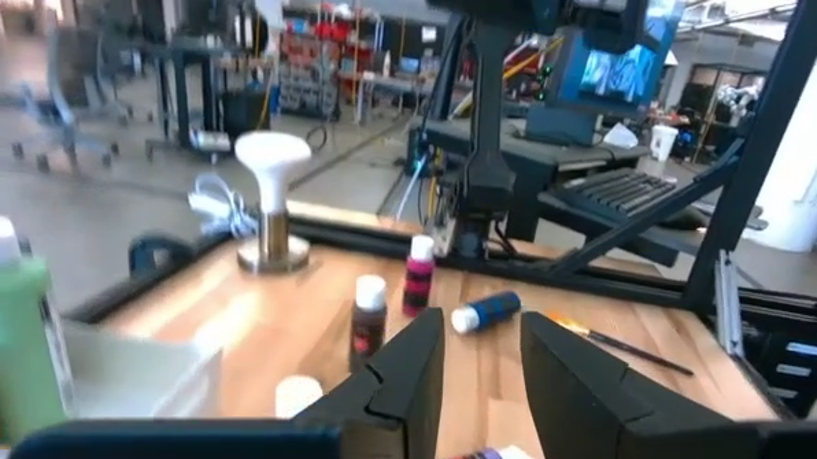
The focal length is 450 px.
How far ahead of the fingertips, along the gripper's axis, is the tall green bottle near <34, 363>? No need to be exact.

Approx. 6 in

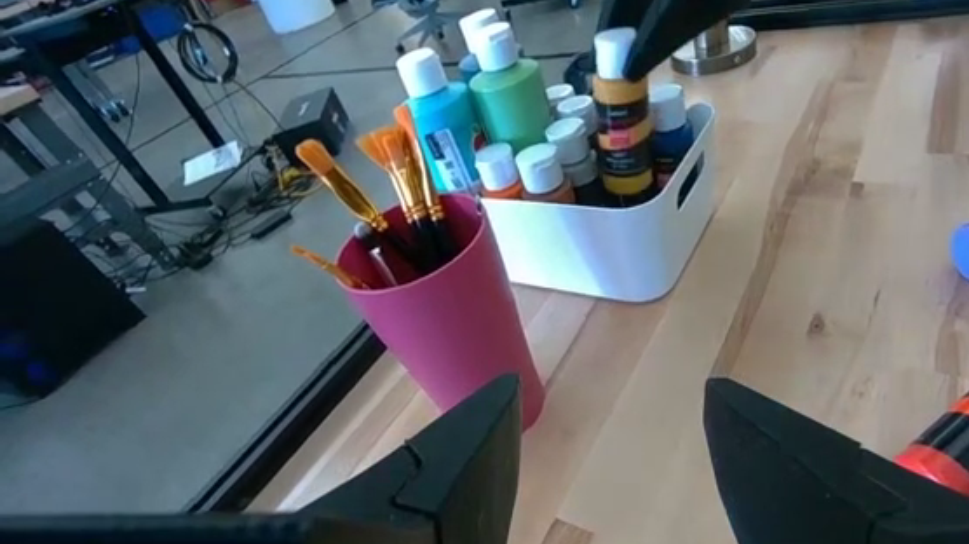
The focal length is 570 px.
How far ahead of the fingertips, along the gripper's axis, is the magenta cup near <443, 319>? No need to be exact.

Approx. 6 in

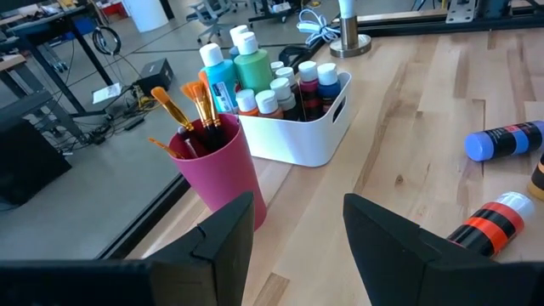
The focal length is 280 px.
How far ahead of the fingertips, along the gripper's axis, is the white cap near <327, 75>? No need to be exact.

Approx. 11 in

